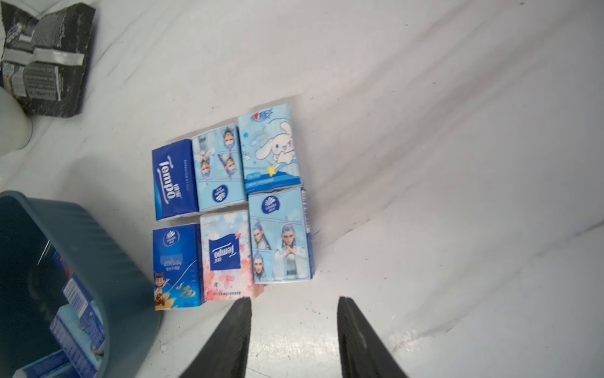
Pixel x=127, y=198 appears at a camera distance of 10.7 in.
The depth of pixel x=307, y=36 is 8.8 in.
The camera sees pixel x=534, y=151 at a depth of 6.4 in.
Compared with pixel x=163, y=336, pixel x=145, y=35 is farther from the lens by 2.2 in.
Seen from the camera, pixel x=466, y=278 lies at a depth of 6.5 in.
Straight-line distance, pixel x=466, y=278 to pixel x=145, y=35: 17.6 in.
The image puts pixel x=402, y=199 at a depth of 7.2 in.
